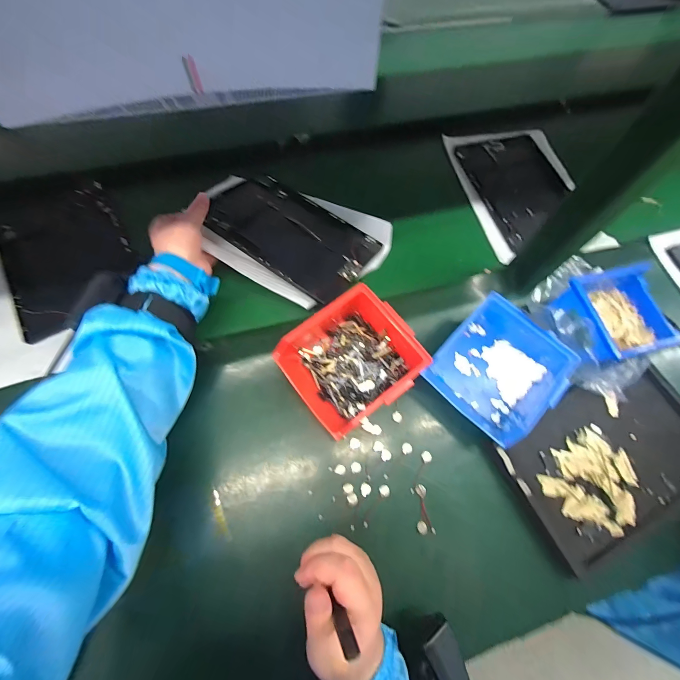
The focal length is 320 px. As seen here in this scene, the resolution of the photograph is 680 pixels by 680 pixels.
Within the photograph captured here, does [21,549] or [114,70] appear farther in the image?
[114,70]

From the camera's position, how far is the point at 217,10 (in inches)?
22.07

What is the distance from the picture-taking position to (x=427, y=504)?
1.149ft

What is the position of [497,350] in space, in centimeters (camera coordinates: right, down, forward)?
(20.6, 1.4, 41.4)

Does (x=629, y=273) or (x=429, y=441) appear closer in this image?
(x=429, y=441)

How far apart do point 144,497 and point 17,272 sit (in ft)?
1.318

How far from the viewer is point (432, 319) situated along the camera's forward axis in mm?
420

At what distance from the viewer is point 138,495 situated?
0.838ft

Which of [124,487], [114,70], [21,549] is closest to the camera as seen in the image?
[21,549]

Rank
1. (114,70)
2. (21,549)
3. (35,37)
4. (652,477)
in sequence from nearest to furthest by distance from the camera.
(21,549), (652,477), (35,37), (114,70)

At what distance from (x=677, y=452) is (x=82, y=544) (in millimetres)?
595

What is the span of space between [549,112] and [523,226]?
321 millimetres

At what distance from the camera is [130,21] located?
0.494m

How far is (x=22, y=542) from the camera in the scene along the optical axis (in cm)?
18.9

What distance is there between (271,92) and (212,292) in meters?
0.292

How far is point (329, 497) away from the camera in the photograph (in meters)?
0.348

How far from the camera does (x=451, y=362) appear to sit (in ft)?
1.331

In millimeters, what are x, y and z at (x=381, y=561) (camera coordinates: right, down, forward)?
(42, 228, 326)

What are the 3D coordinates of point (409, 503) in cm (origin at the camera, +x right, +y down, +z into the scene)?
(7.6, 18.1, 34.9)

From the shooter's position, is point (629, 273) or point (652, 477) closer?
point (652, 477)

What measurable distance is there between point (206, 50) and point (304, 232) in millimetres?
458

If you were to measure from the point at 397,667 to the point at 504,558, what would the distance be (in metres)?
0.147

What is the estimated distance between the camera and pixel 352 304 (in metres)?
0.410
